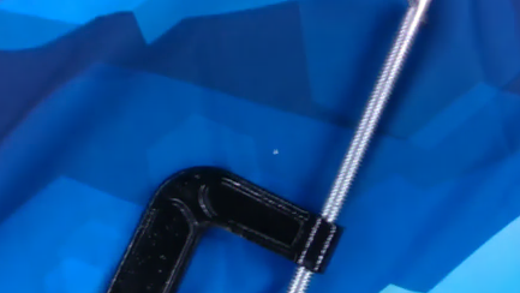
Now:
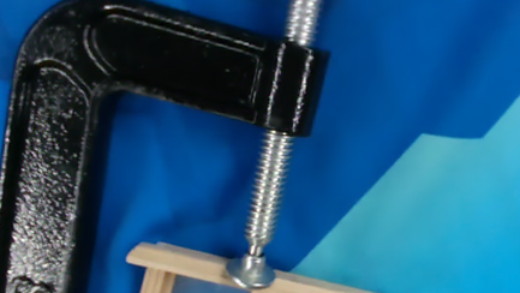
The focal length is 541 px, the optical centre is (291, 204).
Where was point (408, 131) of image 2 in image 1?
[381, 281]
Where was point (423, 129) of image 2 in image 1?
[390, 281]
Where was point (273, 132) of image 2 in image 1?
[302, 268]
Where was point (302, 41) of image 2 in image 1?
[329, 219]
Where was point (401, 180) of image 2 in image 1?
out of view
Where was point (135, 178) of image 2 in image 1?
[204, 279]
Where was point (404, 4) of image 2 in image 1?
[391, 206]
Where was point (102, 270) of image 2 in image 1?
out of view
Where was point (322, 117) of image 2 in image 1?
[331, 262]
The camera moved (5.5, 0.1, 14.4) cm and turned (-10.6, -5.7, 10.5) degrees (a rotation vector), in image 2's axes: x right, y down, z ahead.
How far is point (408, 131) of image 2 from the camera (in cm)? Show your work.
In image 1: (381, 281)
Lens distortion: small
Without the rotation = (381, 281) rotated by (10.6, 5.7, -10.5) degrees = (440, 159)
Disparity in x = 440 − 408 = 32 px
Pixels from centre = 440 − 291 = 149 px
Depth = (focal length × move right − pixels from centre × move ahead) ÷ disparity = (541 × 5.5 − 149 × 14.4) ÷ 32 = (2975.5 − 2145.6) ÷ 32 = 829.9 ÷ 32 = 25.9 cm
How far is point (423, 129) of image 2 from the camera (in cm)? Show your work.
In image 1: (390, 281)
Lens distortion: small
Without the rotation = (390, 281) rotated by (10.6, 5.7, -10.5) degrees = (449, 157)
Disparity in y = 157 − 129 = 28 px
Pixels from centre = 157 − 204 = -47 px
Depth = (focal length × move down − pixels from centre × move ahead) ÷ disparity = (541 × 0.1 − (-47) × 14.4) ÷ 28 = (54.1 − (-676.8)) ÷ 28 = 730.9 ÷ 28 = 26.1 cm
